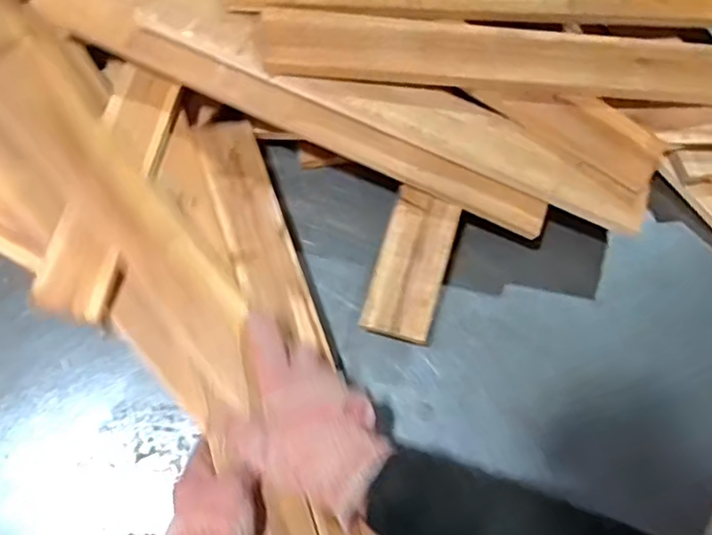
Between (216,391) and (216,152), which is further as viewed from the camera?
(216,152)

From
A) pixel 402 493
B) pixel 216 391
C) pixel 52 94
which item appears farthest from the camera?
pixel 52 94

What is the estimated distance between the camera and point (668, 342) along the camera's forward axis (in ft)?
1.975

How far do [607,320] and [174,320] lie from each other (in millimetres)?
408

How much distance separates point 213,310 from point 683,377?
44.3 cm

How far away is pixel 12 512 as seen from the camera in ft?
1.737

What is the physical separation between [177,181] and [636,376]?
0.469 metres

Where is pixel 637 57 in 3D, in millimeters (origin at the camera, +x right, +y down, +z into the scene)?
(271, -203, 591)

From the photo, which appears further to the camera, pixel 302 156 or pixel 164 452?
pixel 302 156

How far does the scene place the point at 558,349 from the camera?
593 millimetres

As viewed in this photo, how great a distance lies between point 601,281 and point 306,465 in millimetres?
362

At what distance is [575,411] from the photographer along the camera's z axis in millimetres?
579

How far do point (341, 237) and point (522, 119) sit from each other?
0.209 meters

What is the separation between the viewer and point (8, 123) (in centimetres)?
54.4

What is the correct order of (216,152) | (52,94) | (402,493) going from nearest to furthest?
(402,493)
(52,94)
(216,152)

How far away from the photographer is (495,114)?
1.873ft

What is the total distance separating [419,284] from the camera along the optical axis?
1.837ft

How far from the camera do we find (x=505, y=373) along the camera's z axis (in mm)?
583

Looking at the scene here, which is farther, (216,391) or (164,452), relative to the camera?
(164,452)

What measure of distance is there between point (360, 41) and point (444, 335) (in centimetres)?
28.3

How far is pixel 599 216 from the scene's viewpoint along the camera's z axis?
22.33 inches

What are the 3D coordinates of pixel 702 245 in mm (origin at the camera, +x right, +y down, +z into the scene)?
(351, -23, 628)

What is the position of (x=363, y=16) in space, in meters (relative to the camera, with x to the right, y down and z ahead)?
(0.006, -0.229, 0.549)
